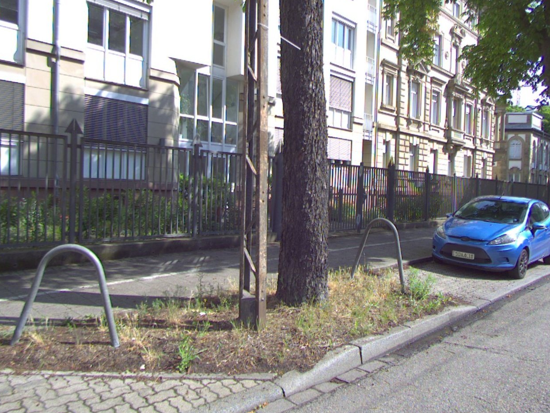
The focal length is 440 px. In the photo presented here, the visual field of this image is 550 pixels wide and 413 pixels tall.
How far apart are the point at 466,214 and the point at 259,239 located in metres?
7.03

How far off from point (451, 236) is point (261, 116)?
6.00m

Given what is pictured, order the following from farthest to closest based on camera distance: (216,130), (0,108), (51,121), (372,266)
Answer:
(216,130)
(51,121)
(0,108)
(372,266)

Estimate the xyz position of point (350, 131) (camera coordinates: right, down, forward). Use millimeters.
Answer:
(3905, -3708, 22803)

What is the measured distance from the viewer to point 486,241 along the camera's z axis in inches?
324

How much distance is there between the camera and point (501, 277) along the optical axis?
27.1ft

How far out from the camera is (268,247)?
419 cm

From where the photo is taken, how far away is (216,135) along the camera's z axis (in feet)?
65.8

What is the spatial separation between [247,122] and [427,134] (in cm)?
2650

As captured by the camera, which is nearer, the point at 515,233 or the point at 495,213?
the point at 515,233

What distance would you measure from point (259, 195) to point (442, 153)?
96.6 feet

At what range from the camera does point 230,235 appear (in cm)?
948

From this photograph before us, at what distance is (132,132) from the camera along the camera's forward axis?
1410 centimetres

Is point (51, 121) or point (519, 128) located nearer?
point (51, 121)

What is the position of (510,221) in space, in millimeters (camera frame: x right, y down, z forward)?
(4538, 279, 8662)

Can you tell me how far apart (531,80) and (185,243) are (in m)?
11.0

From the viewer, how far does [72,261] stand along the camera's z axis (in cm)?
701

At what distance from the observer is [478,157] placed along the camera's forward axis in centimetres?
3540

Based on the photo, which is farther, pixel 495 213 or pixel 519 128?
pixel 519 128

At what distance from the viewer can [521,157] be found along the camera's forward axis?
46.9 m

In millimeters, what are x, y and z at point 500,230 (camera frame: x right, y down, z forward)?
(4182, 419, 8317)

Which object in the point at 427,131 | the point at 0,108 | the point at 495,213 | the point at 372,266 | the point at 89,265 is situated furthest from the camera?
the point at 427,131

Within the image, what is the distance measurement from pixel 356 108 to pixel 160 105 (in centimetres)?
1173
